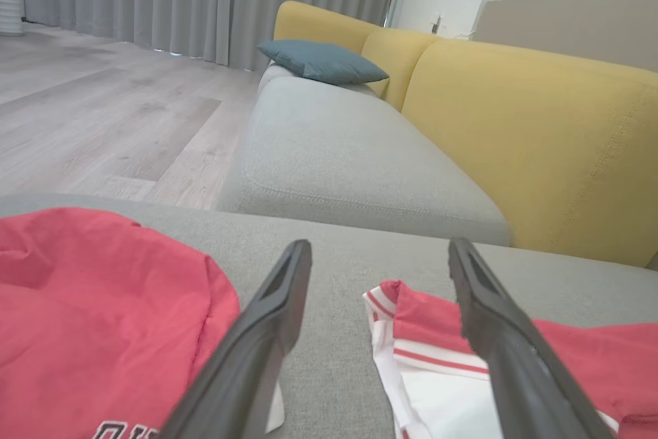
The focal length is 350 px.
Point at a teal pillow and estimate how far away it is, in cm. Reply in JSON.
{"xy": [328, 63], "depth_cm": 155.3}
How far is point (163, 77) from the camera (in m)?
2.274
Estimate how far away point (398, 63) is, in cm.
171.4
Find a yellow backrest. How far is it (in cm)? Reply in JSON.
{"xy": [581, 136], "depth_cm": 63.9}
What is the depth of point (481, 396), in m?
0.217
